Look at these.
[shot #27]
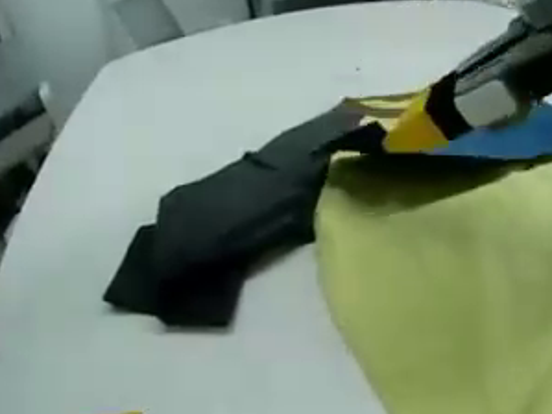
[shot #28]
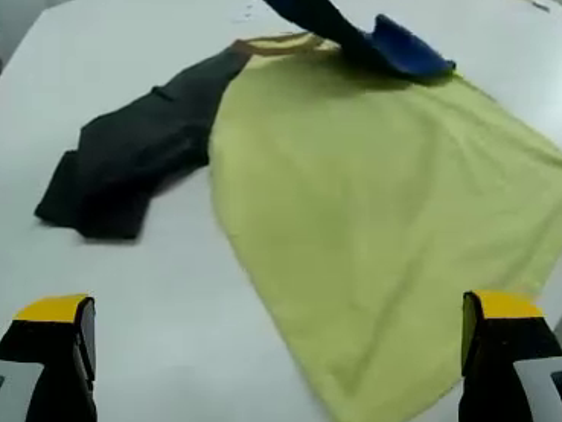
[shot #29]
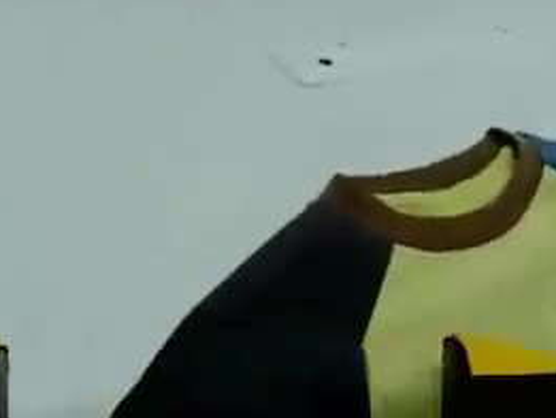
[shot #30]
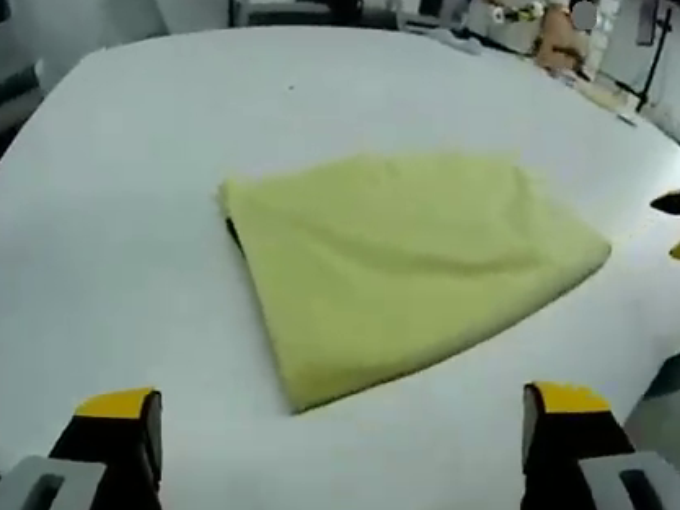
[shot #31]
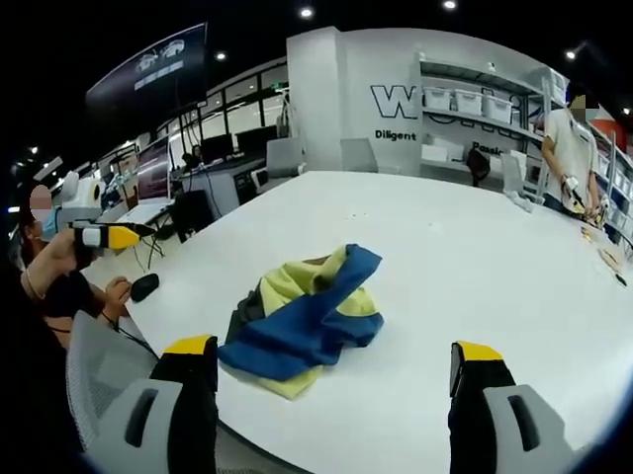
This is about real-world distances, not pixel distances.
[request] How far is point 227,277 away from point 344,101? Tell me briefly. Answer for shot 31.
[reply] Around 265.0 cm, point to point.
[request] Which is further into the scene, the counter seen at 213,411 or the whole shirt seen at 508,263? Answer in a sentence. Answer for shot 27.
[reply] I'd go with the whole shirt.
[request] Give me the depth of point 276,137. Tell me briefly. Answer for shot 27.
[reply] About 39.9 cm from the camera.
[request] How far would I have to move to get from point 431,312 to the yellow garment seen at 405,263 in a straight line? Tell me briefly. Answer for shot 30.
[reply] Close to 4.8 cm.
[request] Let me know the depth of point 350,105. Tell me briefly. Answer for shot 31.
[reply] 227.8 cm, roughly.
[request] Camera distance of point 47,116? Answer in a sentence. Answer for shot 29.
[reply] The depth is 25.1 cm.
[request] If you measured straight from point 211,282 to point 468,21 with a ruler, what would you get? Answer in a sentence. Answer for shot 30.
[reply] I'd say 166.0 cm.
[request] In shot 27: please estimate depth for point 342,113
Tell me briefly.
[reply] 41.9 cm, roughly.
